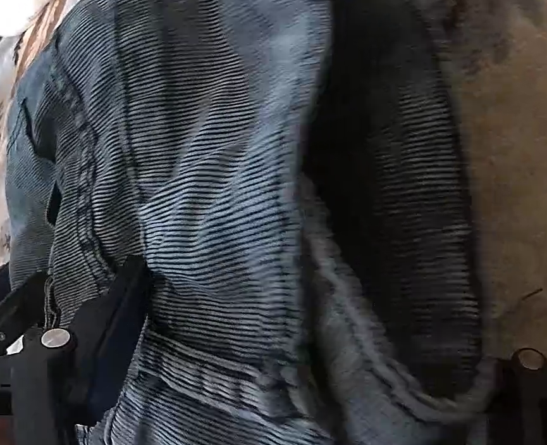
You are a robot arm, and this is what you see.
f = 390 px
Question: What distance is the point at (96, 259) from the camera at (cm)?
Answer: Around 12.5 centimeters.

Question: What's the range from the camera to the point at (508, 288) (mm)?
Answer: Estimated at 90 millimeters.

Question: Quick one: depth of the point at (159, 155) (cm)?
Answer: It's roughly 10.4 centimeters from the lens.

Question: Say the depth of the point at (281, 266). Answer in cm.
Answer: Close to 8.0 centimeters.

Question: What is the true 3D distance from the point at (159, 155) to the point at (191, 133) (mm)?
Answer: I get 13 millimeters.

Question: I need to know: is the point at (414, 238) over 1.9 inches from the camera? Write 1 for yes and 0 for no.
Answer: 1

